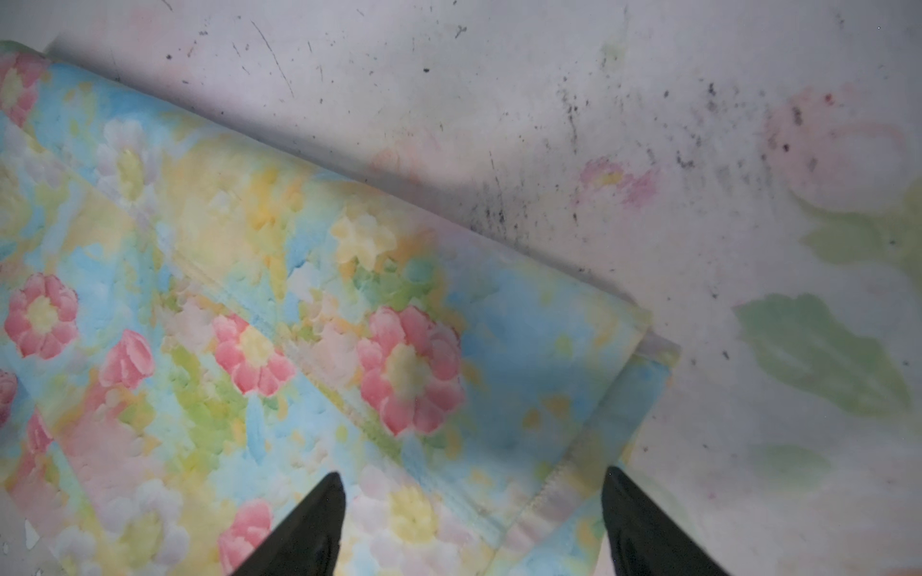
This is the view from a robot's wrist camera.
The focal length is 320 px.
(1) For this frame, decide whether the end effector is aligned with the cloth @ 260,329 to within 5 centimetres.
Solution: no
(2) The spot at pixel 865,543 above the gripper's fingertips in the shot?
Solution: no
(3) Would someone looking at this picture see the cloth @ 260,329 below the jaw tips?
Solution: no
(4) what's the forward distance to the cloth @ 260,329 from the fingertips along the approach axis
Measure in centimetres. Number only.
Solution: 6.0
